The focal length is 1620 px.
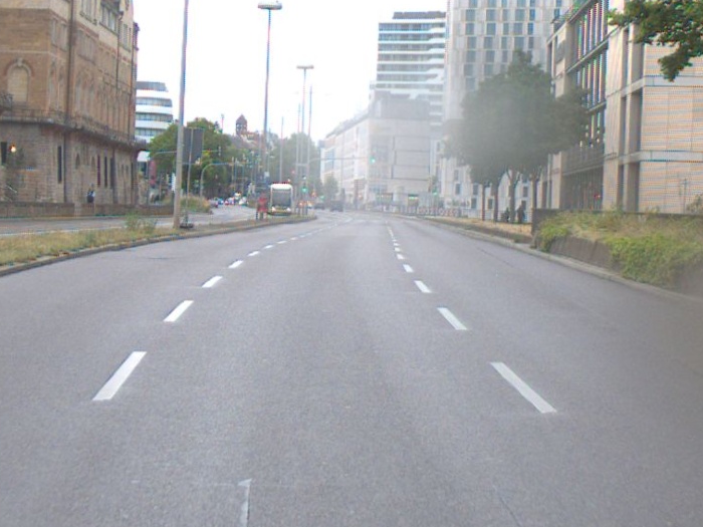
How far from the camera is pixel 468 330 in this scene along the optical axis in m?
16.6

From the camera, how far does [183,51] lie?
2172 inches

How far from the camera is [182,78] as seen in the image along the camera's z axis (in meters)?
55.2

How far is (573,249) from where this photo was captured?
34934mm

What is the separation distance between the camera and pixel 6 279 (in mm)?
23449
